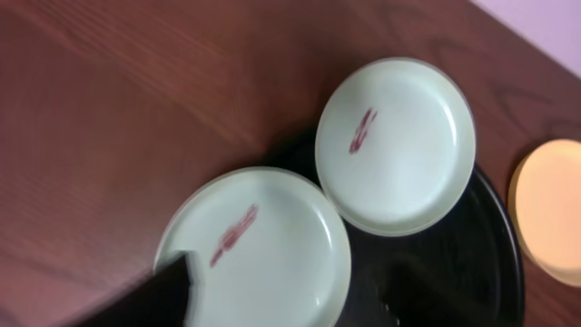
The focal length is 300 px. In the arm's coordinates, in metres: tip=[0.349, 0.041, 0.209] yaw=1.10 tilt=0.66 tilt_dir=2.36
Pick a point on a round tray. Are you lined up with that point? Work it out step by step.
Round tray: pixel (472, 263)
Where the gripper would land if lowered straight down: (244, 231)
Error right in the picture ~ 0.271 m
Error up in the picture ~ -0.041 m
Picture right, in the arm's axes = (cos(yaw), sin(yaw)) = (cos(1.10), sin(1.10)) = (0.454, 0.891)
Picture up, in the arm's axes = (-sin(yaw), cos(yaw)) = (-0.891, 0.454)
Move = error right * picture right + error up * picture up = 0.271 * (0.454, 0.891) + (-0.041) * (-0.891, 0.454) = (0.160, 0.223) m
Target = tip + move = (0.349, 0.041) + (0.160, 0.223) = (0.509, 0.264) m
Distance to move = sqrt(0.160**2 + 0.223**2) = 0.274 m
Lined up (within 0.02 m)? 0.274 >= 0.02, so no
